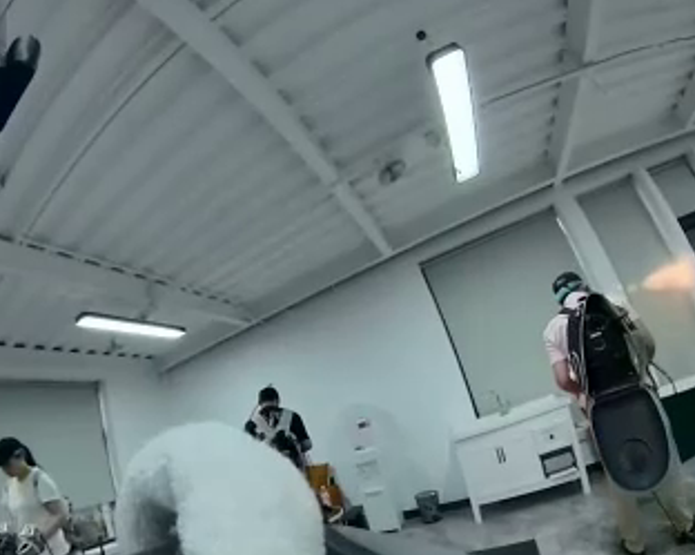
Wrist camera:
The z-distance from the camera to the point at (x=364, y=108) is 223.3 cm.
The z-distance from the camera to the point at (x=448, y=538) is 228.9 cm.
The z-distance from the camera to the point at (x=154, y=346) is 432.8 cm.
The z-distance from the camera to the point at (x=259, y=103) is 171.6 cm.
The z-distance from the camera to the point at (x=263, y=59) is 168.7 cm.
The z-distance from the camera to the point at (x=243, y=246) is 310.8 cm.
